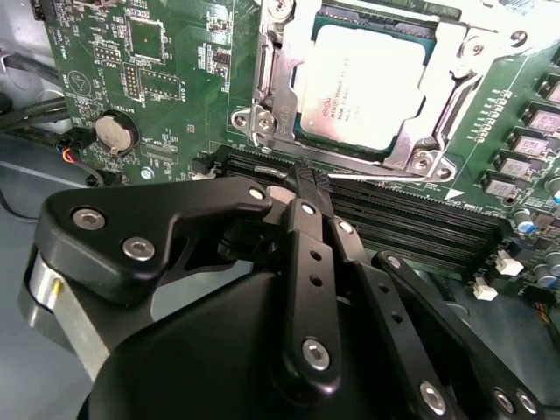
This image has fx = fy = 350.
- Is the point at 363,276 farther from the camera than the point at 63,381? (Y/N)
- N
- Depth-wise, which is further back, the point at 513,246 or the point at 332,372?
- The farther one is the point at 513,246.
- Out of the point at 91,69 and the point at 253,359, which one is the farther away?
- The point at 91,69, it's more distant.
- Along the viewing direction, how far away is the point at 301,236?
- Somewhere near 0.097 m.
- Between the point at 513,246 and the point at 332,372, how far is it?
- I get 0.129 m.
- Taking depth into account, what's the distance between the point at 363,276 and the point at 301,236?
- Just about 0.020 m.
